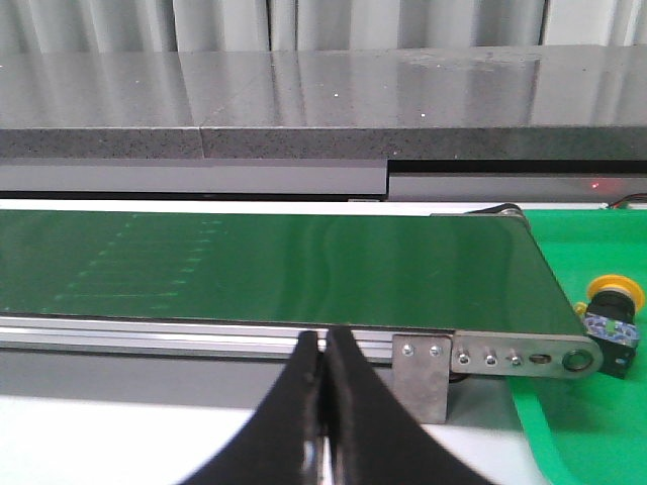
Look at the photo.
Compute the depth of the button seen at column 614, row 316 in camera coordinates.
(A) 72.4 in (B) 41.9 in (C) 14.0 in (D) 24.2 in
C
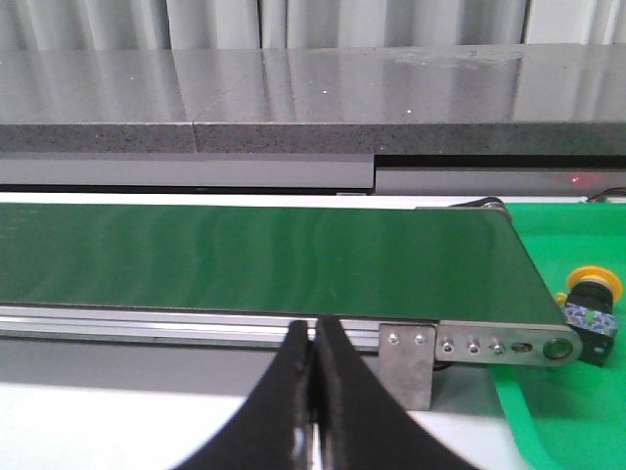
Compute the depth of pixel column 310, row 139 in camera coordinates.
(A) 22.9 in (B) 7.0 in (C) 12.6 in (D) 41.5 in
A
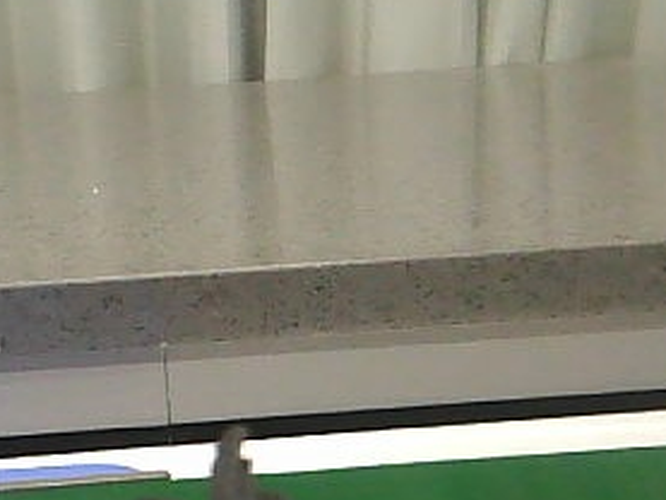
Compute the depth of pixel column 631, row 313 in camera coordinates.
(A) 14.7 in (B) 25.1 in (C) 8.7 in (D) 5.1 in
B
